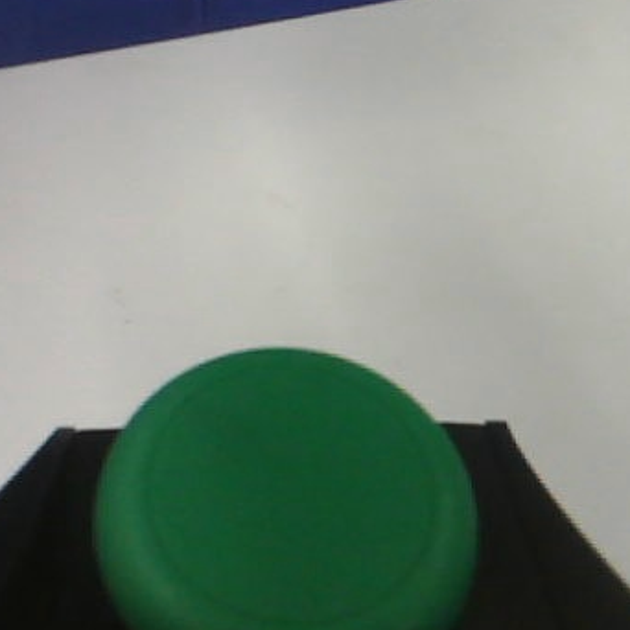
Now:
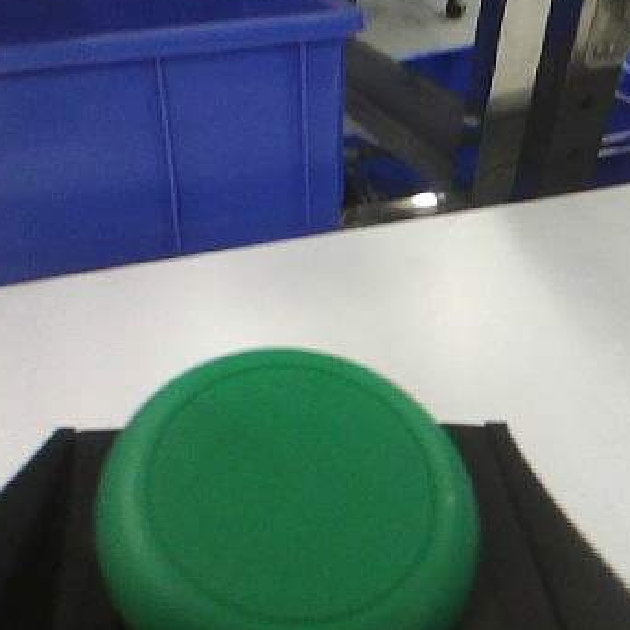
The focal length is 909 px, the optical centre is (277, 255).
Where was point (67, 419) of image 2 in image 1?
[43, 281]
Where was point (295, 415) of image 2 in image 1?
moved
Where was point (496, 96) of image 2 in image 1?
out of view
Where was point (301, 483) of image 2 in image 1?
moved
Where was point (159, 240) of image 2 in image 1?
[171, 15]
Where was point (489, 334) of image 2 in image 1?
out of view
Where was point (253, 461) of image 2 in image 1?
moved
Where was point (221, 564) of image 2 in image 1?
moved
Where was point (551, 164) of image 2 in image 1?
out of view
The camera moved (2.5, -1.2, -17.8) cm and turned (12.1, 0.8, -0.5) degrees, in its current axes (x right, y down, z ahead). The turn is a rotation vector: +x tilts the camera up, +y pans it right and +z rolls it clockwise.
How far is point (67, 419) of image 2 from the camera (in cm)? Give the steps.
In image 1: (43, 281)
Lens distortion: small
Without the rotation = (43, 281) rotated by (-12.1, -0.8, 0.5) degrees = (21, 476)
Parallax in y = 476 - 419 = 57 px
Pixels from centre = 476 - 255 = 221 px
Depth = (focal length * move down - pixels from centre * move ahead) / parallax = (909 * (-1.2) - 221 * (-17.8)) / 57 = (-1090.8 - (-3933.8)) / 57 = 2843 / 57 = 49.9 cm
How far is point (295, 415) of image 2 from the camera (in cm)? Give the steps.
In image 1: it moved, so can't triangulate
Depth ~ 9.8 cm
